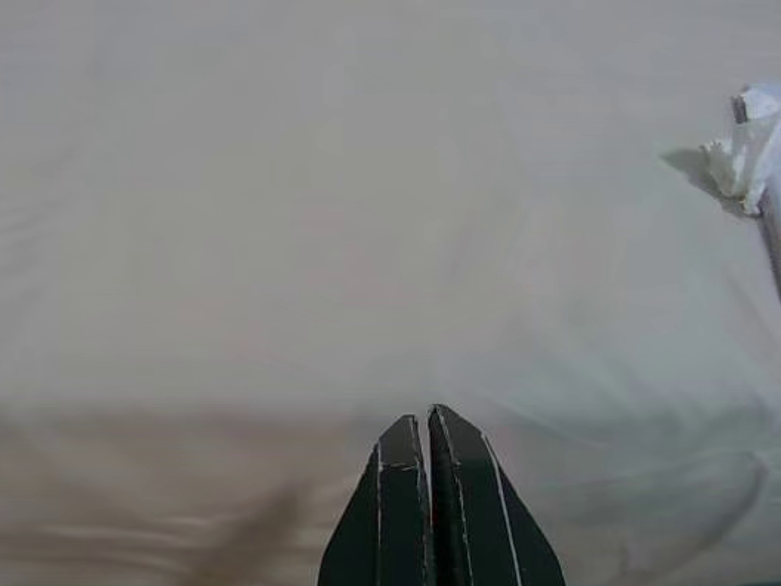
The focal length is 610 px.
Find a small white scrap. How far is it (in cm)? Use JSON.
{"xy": [743, 162], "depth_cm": 27.2}
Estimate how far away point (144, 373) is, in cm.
17.5
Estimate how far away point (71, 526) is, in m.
0.184
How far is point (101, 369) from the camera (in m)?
0.174
